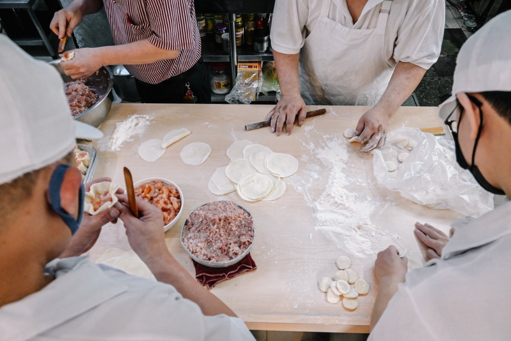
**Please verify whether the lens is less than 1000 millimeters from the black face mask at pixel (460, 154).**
yes

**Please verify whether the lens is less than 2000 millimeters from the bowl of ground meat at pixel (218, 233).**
yes

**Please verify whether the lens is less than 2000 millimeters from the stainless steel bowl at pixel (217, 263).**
yes

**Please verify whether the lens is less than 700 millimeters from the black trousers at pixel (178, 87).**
no

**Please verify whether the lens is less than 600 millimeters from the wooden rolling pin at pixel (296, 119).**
no

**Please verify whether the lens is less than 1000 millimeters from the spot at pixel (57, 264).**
yes

